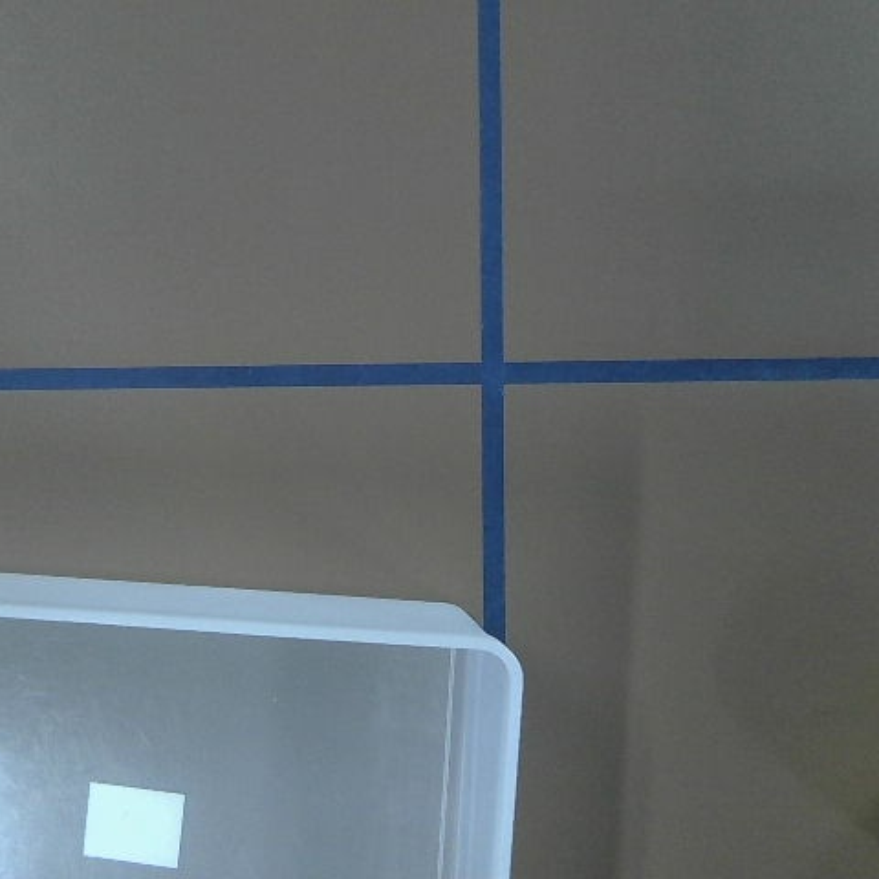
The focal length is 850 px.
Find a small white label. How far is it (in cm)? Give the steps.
Pixel: (132, 821)
Edges: (87, 819), (181, 832)
Apparent size = √((181 - 87)² + (832 - 819)²) = 95 px
Physical size ≈ 4.5 cm
Distance from the camera = focal length · physical size / apparent size = 850 · 4.5 / 95 = 40.3 cm
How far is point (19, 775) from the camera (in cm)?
40.1
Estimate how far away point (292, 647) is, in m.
0.392
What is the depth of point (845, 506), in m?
0.377
